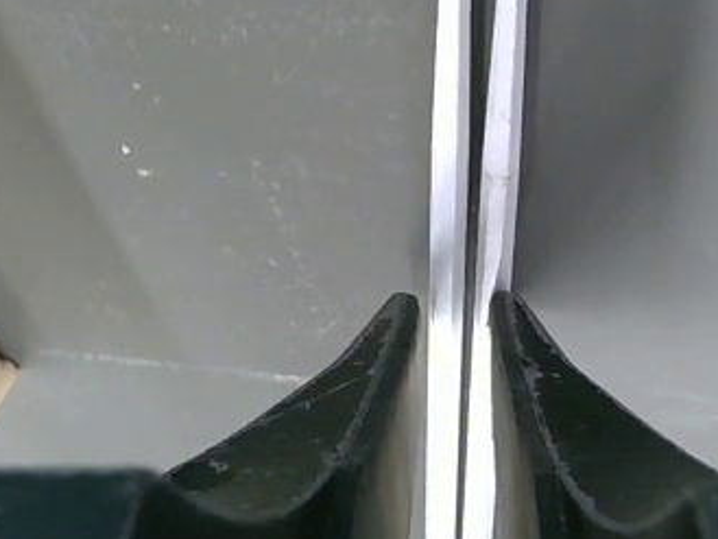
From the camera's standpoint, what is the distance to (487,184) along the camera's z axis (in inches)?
5.21

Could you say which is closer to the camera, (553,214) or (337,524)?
(337,524)

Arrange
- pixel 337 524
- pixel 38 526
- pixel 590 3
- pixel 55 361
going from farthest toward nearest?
pixel 55 361
pixel 590 3
pixel 337 524
pixel 38 526

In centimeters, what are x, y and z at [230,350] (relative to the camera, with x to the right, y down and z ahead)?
(-2.6, 1.7, 18.8)

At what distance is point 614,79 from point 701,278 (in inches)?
1.63

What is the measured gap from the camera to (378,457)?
3.46 inches

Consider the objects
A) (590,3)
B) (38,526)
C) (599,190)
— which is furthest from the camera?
(599,190)

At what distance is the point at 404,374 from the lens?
118 mm

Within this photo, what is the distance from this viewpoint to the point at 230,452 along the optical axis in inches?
3.36

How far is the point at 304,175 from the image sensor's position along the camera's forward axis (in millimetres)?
144

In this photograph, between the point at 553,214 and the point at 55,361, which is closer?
the point at 553,214

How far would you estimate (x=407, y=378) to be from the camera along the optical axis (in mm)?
119

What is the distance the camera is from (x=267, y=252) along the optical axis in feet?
0.528

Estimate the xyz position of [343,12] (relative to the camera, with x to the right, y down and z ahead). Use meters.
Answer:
(-0.002, -0.036, 0.119)

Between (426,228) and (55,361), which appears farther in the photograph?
(55,361)

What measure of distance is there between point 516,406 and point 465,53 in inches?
2.00

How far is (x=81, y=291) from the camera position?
186 millimetres

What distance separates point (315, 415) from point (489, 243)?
0.057 m

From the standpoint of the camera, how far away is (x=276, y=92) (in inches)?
5.23

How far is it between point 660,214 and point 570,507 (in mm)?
78

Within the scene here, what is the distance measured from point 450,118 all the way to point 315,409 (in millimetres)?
51

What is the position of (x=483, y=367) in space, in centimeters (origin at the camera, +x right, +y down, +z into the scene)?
(2.4, 1.9, 16.6)

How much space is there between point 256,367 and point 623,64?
108 mm
